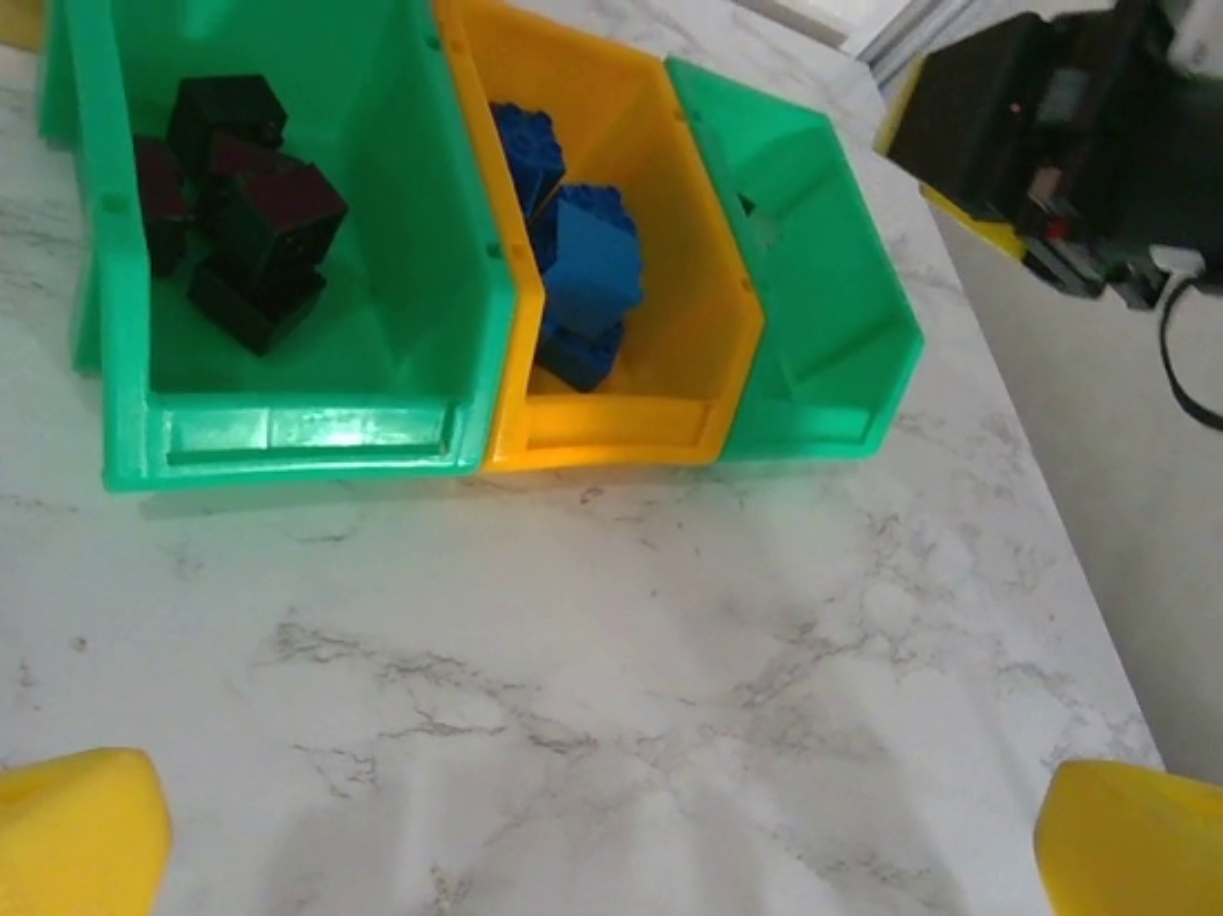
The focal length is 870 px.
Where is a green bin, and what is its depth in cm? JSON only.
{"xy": [410, 399], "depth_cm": 28.7}
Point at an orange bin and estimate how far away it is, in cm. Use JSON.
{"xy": [668, 401], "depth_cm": 35.6}
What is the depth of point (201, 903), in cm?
24.0
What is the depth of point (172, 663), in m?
0.26
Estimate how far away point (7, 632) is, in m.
0.24
